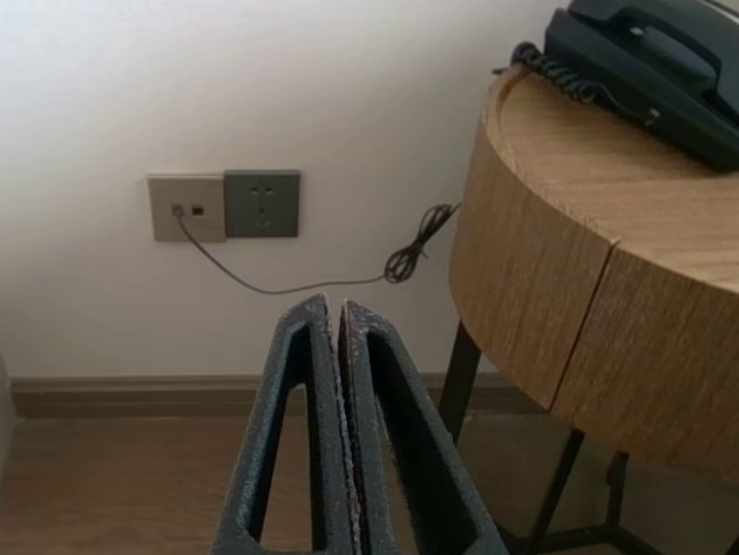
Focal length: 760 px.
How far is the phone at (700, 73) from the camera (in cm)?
50.8
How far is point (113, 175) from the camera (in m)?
0.90
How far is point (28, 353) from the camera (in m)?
1.12
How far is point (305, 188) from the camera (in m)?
0.94
